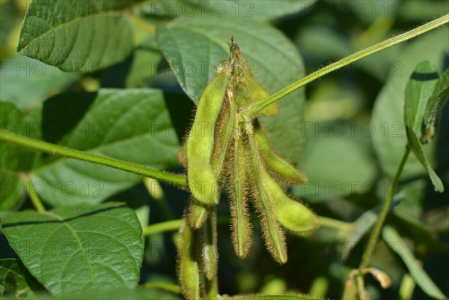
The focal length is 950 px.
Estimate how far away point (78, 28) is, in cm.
35.5
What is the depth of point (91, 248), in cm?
30.9
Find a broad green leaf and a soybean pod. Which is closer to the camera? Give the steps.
Broad green leaf: pixel (105, 137), depth ≈ 37.1 cm
Soybean pod: pixel (265, 202), depth ≈ 30.1 cm
Depths: 30.1 < 37.1
Closer to the camera: soybean pod
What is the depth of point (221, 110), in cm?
30.1
